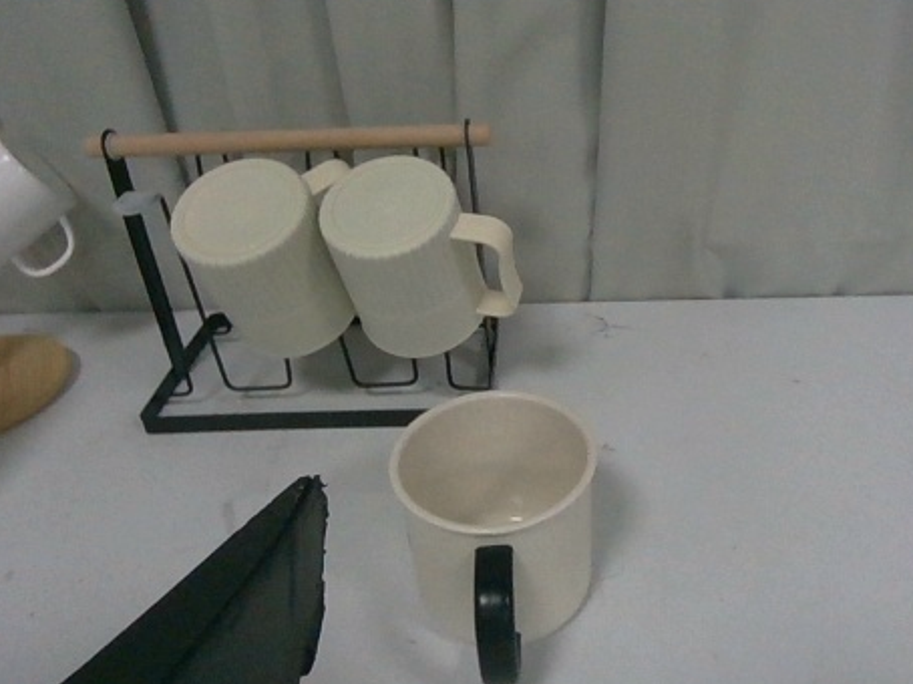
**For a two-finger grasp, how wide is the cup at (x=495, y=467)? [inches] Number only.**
3.1

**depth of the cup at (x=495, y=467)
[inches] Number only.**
16.7

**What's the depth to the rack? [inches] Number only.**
18.8

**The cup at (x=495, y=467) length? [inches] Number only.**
4.6

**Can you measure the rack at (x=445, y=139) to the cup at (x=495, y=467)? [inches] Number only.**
7.7

